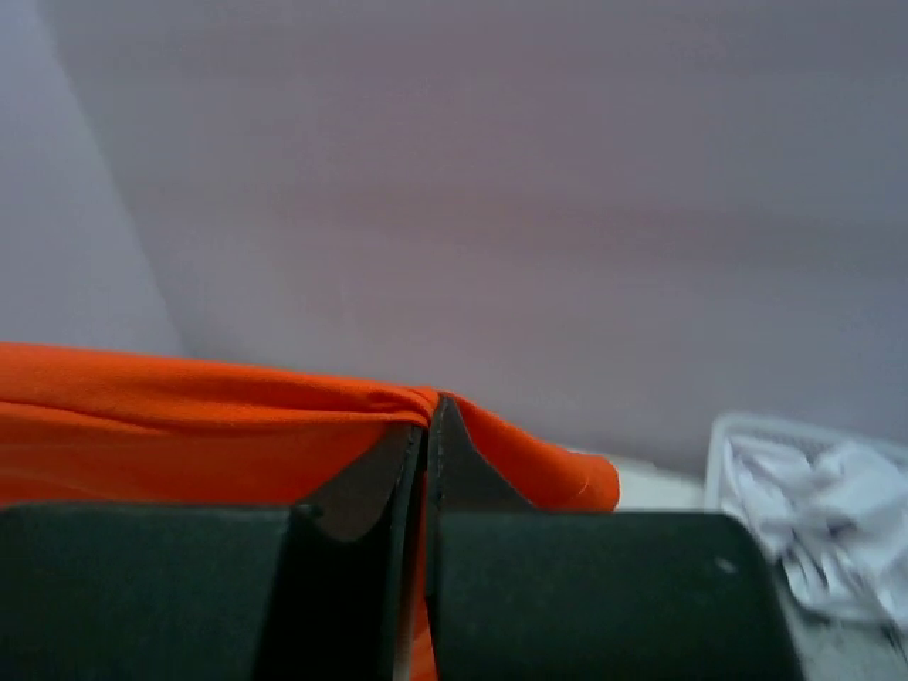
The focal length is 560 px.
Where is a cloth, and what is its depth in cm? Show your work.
Location: (827, 514)
Endpoints: (811, 609), (820, 453)
Span in the image = √((820 − 811)² + (609 − 453)²) = 156 px
True span ≈ 17.6 cm
Distance = focal length × true span ÷ span in the image = 560 × 17.6 ÷ 156 = 63.2 cm
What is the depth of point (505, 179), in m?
0.650
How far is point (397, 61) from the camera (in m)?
0.616
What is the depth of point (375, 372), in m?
0.914
